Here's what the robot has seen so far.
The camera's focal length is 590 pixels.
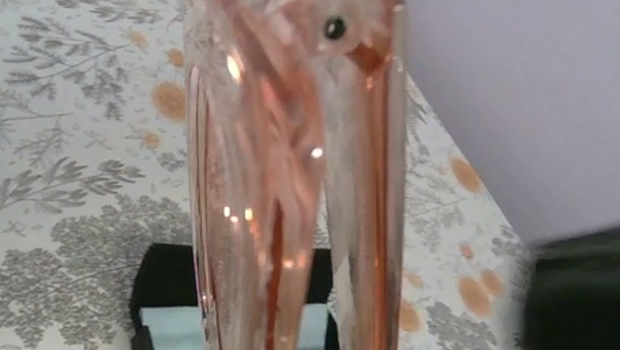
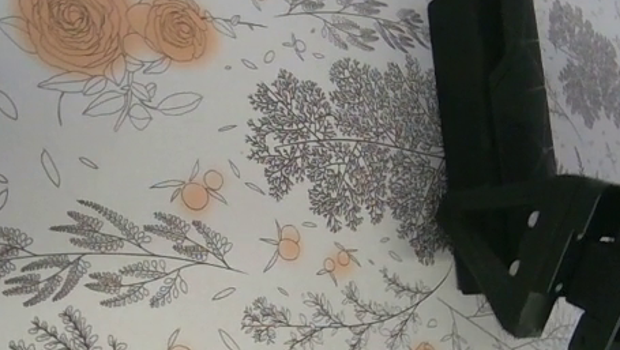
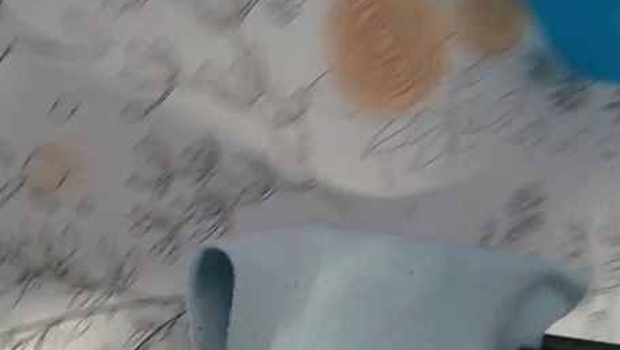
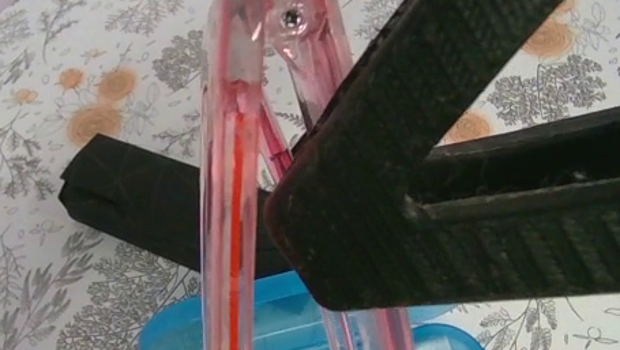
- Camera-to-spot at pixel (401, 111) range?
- Roughly 6.5 centimeters
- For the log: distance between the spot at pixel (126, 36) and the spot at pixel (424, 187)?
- Roughly 42.8 centimeters
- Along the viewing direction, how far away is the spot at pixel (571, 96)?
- Roughly 42.3 centimeters
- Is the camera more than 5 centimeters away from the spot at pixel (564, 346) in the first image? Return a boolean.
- True
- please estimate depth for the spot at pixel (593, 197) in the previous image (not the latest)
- Roughly 22.0 centimeters
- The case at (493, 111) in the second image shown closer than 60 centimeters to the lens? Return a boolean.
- True
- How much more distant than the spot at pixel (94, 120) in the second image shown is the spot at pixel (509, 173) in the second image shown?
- Roughly 9.7 centimeters
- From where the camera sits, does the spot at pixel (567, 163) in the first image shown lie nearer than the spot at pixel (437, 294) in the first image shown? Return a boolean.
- False
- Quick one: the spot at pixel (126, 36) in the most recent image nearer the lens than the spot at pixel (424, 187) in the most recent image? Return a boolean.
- False
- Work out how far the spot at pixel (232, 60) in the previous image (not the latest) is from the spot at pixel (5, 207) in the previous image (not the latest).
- Roughly 6.2 centimeters
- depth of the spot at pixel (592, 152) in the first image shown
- Roughly 68.2 centimeters
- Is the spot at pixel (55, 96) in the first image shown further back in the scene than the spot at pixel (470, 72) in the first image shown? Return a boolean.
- False
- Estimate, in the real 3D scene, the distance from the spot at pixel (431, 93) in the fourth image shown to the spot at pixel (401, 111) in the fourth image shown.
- Roughly 0.3 centimeters
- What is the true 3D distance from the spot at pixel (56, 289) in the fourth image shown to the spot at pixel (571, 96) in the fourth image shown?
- Roughly 35.6 centimeters
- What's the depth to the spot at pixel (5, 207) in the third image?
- Roughly 11.8 centimeters
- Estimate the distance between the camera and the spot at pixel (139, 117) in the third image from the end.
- Roughly 21.6 centimeters
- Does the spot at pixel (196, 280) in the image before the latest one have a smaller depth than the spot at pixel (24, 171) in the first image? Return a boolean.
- True
